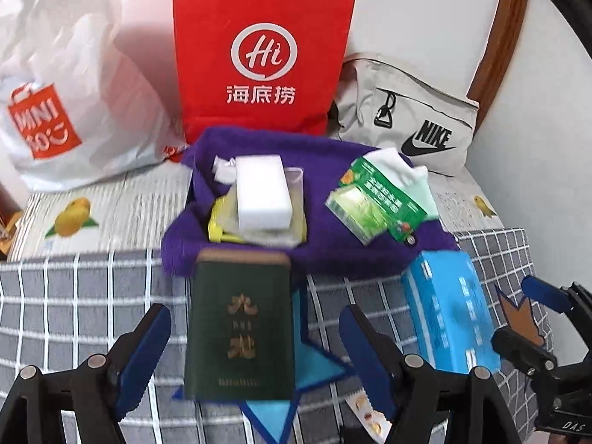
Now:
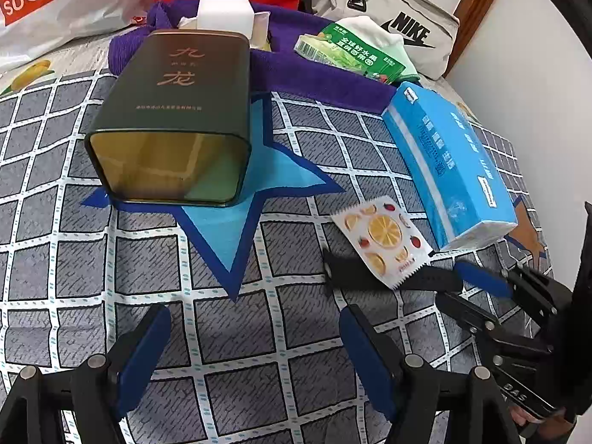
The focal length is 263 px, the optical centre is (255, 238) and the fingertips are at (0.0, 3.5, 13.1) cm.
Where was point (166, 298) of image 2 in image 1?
out of view
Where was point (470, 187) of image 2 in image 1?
[456, 365]
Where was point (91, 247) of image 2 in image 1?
[186, 430]
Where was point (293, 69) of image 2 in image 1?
[326, 261]
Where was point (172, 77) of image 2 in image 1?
[237, 344]
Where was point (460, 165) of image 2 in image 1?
[453, 344]
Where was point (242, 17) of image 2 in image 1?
[281, 214]
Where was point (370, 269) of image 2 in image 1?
[369, 434]
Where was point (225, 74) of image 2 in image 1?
[276, 336]
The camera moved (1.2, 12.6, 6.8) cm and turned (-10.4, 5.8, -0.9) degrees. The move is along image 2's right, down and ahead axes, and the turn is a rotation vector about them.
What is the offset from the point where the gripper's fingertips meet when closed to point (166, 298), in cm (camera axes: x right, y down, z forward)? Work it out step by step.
Same point in image 1: out of view, so can't triangulate
Depth by eye ≈ 12.7 cm
Right of the camera ≈ -4.5 cm
Down from the camera ≈ 3.1 cm
From the fingertips = (right, down, depth) - fingertips = (-4.5, 3.1, 12.7) - (0.0, 3.5, 13.1) = (-4.5, -0.4, -0.4) cm
If I closed now, would that point be between the fingertips? maybe
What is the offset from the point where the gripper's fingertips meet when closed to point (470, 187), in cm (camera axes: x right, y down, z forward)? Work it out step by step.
Same point in image 1: (456, 365)
Lens distortion: too large to triangulate
Depth by eye ≈ 14.2 cm
Right of the camera ≈ 15.8 cm
Down from the camera ≈ -3.7 cm
From the fingertips = (right, down, depth) - fingertips = (15.8, -3.7, 14.2) - (0.0, 3.5, 13.1) = (15.8, -7.2, 1.1) cm
If I closed now, would that point be between the fingertips? no
